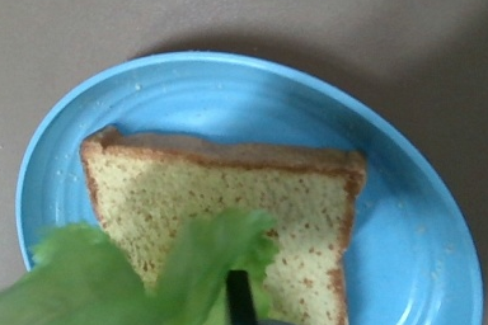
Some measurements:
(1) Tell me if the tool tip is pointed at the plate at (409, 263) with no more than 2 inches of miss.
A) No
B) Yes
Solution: A
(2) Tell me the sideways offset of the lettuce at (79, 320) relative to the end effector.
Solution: 0.7 inches left
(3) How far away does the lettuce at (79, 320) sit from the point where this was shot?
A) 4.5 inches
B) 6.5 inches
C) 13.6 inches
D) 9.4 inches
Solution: A
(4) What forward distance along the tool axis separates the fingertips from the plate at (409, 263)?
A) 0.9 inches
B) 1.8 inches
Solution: A
